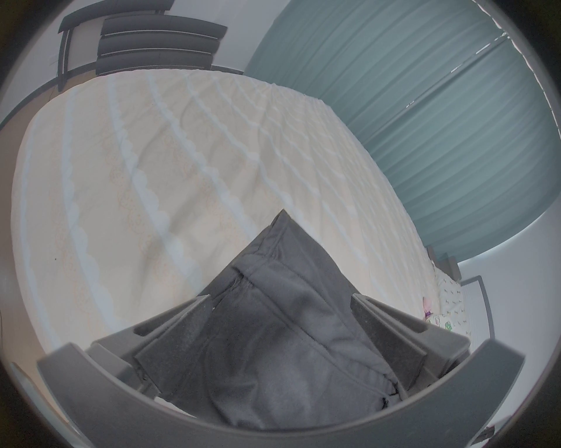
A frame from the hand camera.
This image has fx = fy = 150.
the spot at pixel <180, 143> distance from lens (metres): 0.164
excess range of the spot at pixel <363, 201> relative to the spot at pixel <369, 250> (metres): 0.099
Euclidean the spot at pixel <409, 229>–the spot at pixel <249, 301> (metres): 0.997
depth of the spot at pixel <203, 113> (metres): 0.213
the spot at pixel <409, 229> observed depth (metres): 0.727
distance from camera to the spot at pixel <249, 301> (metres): 0.126
